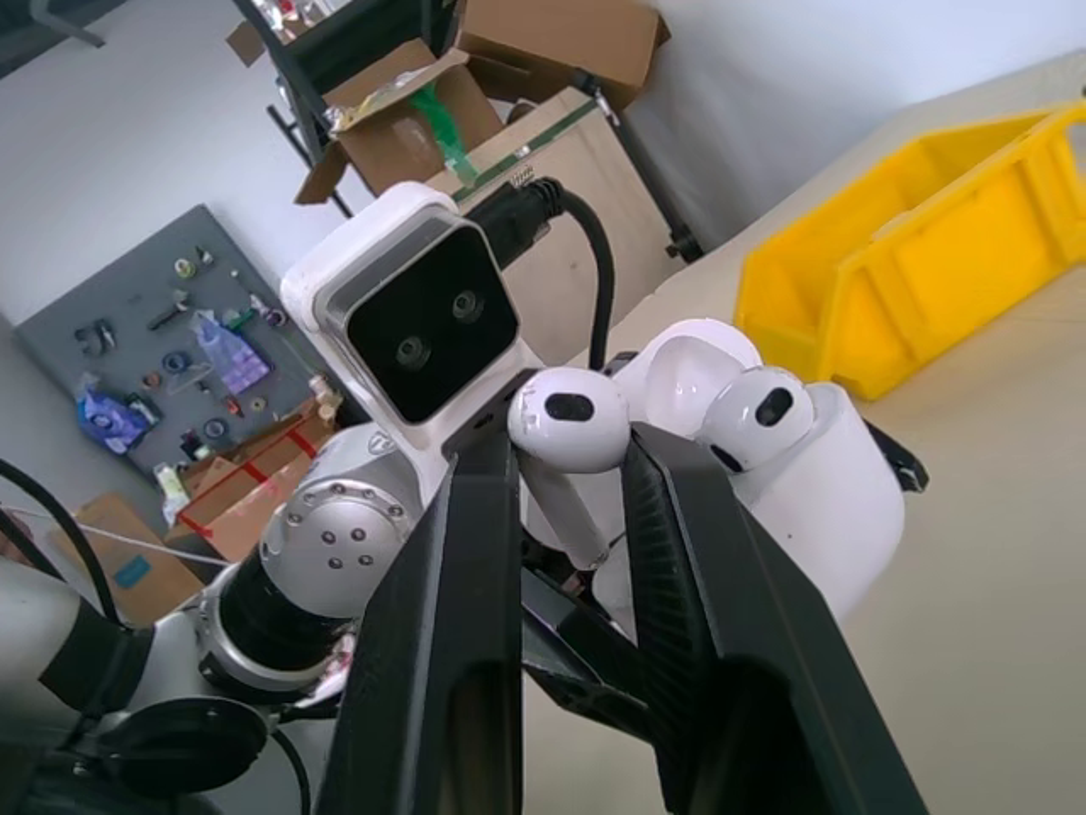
(1) Guess how far the earbud at (567,420) is from the lens. Use centimeters. Digits only.
Solution: 9.4
(2) the earbud at (567,420) how wide
Use centimeters. Digits only.
Solution: 1.8
